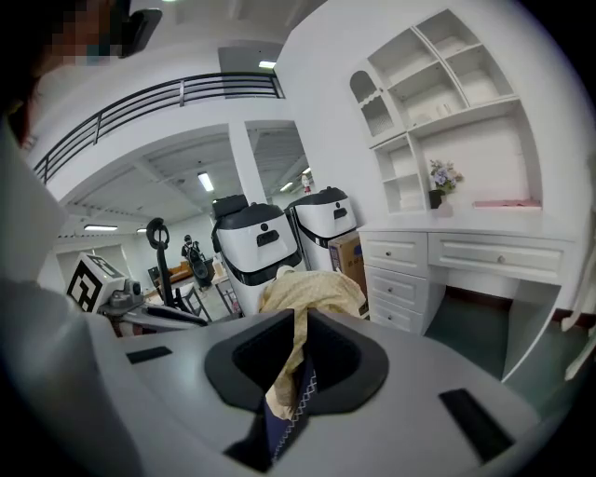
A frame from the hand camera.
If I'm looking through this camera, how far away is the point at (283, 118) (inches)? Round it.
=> 67 inches.
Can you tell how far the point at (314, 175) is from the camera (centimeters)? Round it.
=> 185 centimeters.
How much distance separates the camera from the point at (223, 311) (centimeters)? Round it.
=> 207 centimeters.
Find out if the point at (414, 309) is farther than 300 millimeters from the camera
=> Yes.
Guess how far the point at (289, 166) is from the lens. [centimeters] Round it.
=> 435 centimeters.
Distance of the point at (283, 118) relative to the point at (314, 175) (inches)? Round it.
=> 40 inches.
